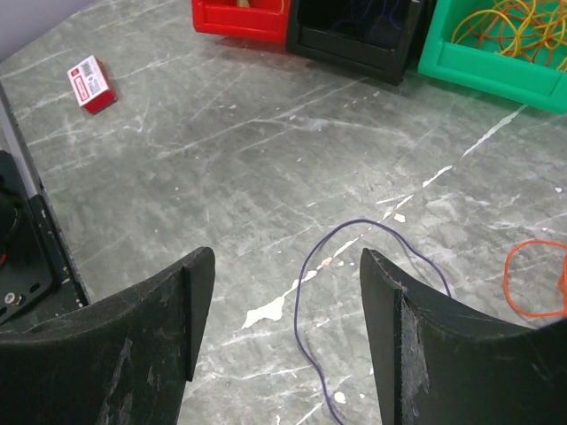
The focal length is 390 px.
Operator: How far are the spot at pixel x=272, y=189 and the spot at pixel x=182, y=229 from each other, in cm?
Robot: About 8.9 centimetres.
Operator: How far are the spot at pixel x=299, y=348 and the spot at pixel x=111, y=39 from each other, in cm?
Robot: About 44.8 centimetres.
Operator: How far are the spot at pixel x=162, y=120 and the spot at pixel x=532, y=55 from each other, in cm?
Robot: About 36.2 centimetres.
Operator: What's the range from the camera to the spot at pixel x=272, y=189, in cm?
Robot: It's 34.7 centimetres away.
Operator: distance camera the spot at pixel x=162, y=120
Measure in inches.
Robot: Somewhere near 16.3 inches.
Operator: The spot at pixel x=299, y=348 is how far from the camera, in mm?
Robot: Somewhere near 286 millimetres.
